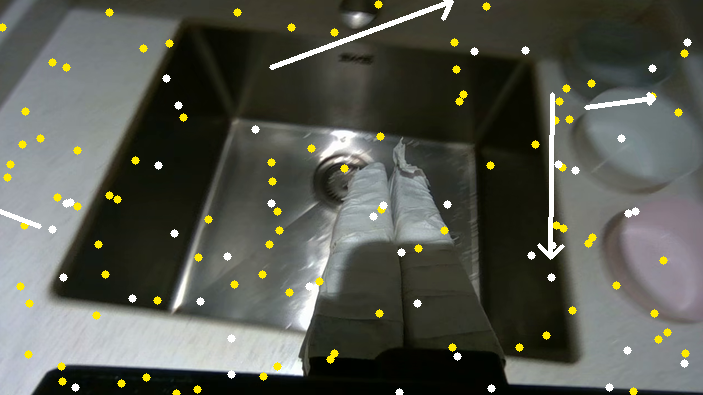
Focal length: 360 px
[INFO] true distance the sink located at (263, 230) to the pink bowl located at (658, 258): 530 mm.
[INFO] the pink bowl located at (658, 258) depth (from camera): 368 mm.
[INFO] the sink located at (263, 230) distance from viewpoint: 610 mm.
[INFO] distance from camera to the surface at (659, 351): 327 mm.
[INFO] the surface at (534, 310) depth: 414 mm.
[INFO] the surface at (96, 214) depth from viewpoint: 383 mm.
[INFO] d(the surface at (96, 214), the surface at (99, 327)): 125 mm.
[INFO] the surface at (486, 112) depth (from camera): 595 mm.
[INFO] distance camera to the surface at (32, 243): 358 mm.
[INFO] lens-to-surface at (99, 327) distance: 325 mm.
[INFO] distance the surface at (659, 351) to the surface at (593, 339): 60 mm.
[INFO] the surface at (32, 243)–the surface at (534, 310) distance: 546 mm.
